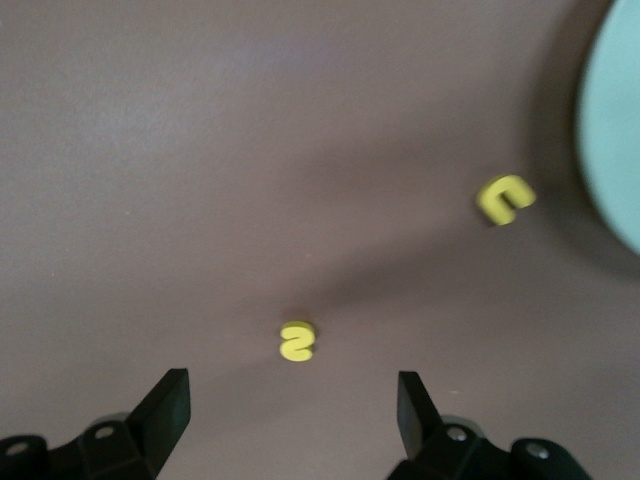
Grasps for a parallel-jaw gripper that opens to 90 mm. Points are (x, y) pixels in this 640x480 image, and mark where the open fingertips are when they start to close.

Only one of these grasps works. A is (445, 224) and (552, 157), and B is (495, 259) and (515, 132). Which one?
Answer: B

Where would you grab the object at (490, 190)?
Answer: [[475, 168], [524, 224]]

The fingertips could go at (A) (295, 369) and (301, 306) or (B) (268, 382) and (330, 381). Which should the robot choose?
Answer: A

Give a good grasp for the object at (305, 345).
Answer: [[266, 338], [330, 338]]

